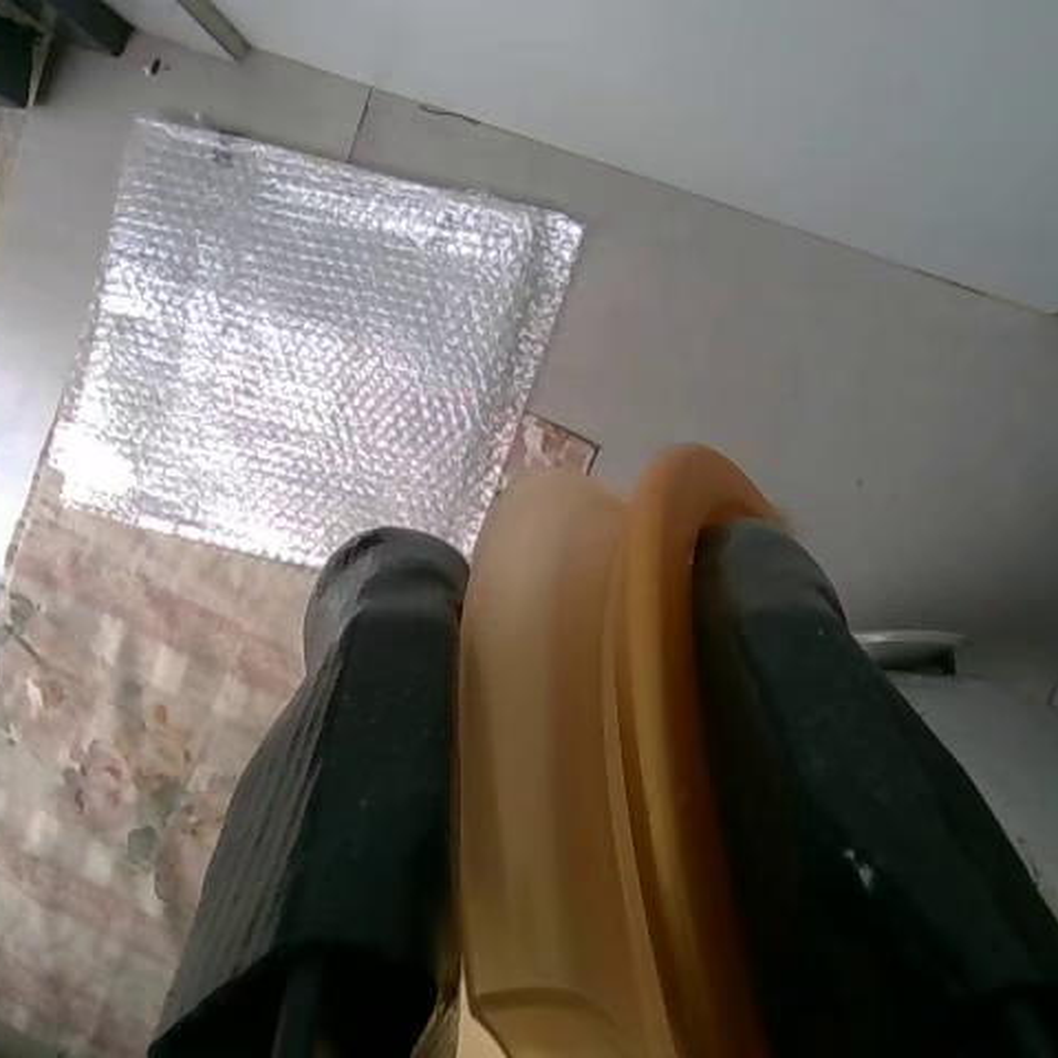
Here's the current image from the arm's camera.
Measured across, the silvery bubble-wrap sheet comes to 325 millimetres.
